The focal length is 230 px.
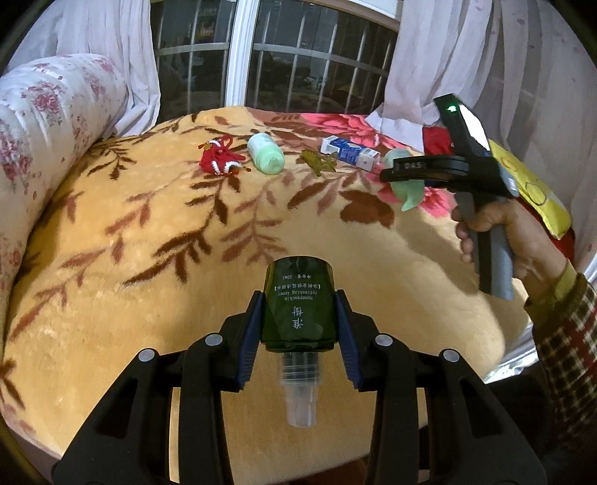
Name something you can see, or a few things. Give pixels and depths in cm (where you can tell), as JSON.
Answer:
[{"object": "dark green toner bottle", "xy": [298, 324], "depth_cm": 9.9}, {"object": "olive hair clip", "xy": [318, 162], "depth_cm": 37.7}, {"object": "barred window", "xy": [283, 63]}, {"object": "blue-and-white box", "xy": [350, 153], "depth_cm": 42.5}, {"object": "blanket", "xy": [112, 262], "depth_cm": 17.8}, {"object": "red knit ornament", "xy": [220, 160], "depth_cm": 30.4}]

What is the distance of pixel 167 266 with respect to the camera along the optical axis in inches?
7.61

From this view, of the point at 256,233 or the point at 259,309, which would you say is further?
the point at 256,233

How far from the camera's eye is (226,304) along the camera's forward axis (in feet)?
0.567

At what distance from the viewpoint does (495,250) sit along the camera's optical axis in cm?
16.2

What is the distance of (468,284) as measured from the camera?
227 mm

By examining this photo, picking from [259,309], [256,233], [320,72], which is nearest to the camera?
[259,309]

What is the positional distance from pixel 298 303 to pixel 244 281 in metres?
0.105

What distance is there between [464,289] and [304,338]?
232 mm

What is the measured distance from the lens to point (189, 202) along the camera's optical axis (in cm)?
26.3

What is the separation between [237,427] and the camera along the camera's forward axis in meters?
0.104

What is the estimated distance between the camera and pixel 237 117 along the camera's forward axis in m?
0.489

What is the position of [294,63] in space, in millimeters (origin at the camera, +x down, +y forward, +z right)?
(-569, 566, -20)

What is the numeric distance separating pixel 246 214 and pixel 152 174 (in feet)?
0.602

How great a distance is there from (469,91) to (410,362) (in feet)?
3.106

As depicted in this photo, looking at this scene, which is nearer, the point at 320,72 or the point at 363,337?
the point at 363,337

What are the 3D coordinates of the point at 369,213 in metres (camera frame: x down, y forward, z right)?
(-0.043, 0.331, 0.103)

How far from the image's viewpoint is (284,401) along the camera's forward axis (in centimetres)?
12.2
